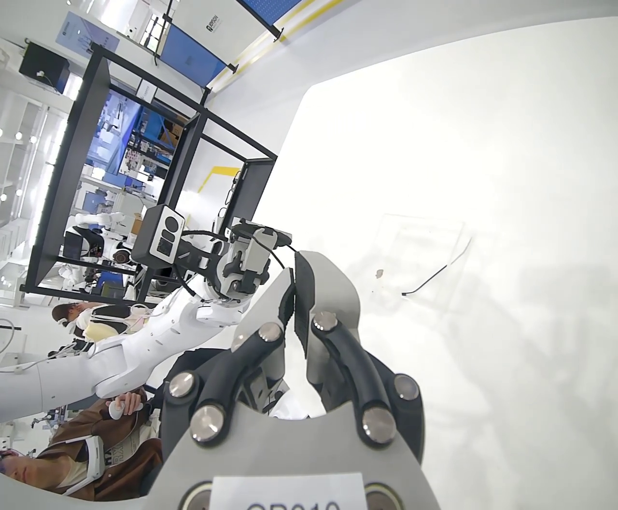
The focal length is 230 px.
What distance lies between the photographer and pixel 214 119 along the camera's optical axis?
87.7 cm

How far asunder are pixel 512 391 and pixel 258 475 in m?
0.256

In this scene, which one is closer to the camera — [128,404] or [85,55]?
[128,404]

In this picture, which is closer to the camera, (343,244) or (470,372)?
(470,372)

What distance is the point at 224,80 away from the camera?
14.948 feet

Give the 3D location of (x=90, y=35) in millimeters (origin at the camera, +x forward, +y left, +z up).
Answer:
(3759, 3979, 4207)

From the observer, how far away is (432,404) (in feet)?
0.780

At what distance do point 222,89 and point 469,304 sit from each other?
6.039 meters

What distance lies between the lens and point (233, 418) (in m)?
0.060

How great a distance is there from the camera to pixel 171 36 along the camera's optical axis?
12.567 feet

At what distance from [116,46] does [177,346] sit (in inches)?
256.71

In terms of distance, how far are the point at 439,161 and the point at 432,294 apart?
0.179 m

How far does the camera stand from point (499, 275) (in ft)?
0.731

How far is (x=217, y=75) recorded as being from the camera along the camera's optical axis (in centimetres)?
450.3

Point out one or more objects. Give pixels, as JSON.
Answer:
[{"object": "loose black strand", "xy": [427, 281]}]

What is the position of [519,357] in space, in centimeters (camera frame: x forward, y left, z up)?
(19.7, -19.7, -9.0)

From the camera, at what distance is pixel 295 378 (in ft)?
1.270
